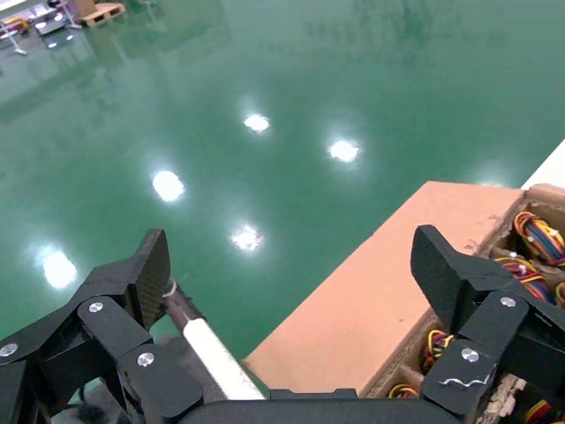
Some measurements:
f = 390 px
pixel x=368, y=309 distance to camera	41.9 centimetres.
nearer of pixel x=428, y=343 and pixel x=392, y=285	Pixel x=428, y=343.
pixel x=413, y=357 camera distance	37.6 centimetres.
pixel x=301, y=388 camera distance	37.1 centimetres.
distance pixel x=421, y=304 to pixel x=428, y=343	4.0 centimetres.
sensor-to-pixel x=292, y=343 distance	42.1 centimetres.
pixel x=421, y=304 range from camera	39.8 centimetres.
